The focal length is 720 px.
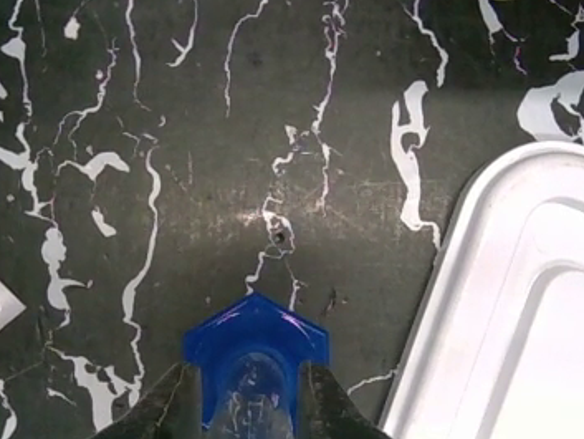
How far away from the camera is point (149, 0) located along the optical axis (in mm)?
257

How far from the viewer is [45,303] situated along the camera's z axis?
0.251m

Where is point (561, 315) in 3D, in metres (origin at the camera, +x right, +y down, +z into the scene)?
(0.093, 0.033, 0.245)

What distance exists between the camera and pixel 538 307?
24.5 cm

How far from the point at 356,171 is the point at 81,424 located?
0.437 ft

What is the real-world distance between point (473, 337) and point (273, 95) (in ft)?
0.358

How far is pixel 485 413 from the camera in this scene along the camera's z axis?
0.798 ft

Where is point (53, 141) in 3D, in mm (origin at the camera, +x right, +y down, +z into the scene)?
(-83, -27, 254)

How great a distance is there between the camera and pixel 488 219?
0.809 feet

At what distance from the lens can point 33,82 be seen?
25.4cm

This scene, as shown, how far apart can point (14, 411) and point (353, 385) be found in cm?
12.2

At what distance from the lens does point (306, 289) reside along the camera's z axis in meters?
0.255

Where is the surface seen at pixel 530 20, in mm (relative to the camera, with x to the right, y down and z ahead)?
(84, -70, 263)

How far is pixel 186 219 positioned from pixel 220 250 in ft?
0.054

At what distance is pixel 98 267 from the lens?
252mm

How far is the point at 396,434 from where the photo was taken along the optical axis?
244 mm

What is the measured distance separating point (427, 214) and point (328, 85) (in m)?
0.058

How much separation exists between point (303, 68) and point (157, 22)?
0.174 ft
